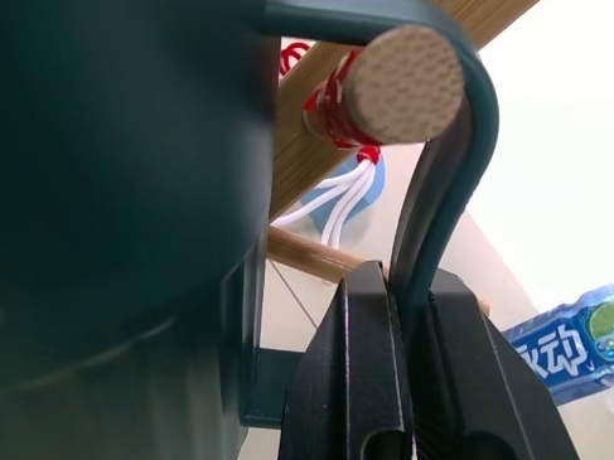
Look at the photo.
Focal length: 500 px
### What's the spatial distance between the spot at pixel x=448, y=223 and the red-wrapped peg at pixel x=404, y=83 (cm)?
2.1 centimeters

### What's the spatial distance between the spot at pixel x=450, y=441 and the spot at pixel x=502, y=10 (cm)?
8.6 centimeters

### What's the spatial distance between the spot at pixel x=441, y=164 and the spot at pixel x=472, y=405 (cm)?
3.1 centimeters

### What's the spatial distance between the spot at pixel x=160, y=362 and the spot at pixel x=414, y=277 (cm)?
3.9 centimeters

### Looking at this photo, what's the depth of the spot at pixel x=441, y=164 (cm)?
6.6 centimeters

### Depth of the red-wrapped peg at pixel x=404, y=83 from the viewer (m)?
0.055 meters

